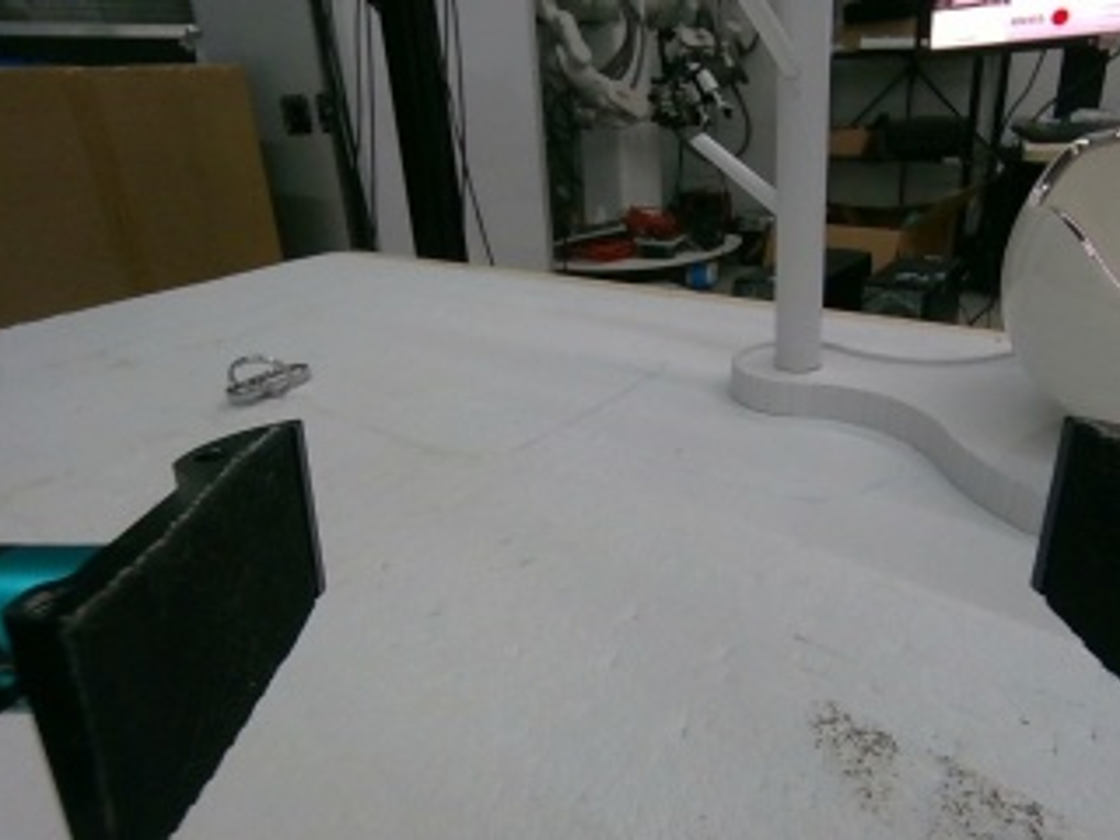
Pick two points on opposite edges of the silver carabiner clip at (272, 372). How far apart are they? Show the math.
Physical span ≈ 3.8 cm
Edges: (229, 385), (303, 364)
Span in the image = √((303 − 229)² + (385 − 364)²) = 77 px
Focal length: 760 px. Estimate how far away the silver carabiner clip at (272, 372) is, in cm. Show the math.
Depth = focal length × physical span ÷ span in the image = 760 × 3.8 ÷ 77 = 37.5 cm
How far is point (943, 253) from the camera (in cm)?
247.9
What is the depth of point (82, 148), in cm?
166.3
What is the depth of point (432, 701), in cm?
18.3
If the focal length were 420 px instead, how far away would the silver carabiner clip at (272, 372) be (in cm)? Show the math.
Depth = focal length × physical span ÷ span in the image = 420 × 3.8 ÷ 77 = 20.7 cm
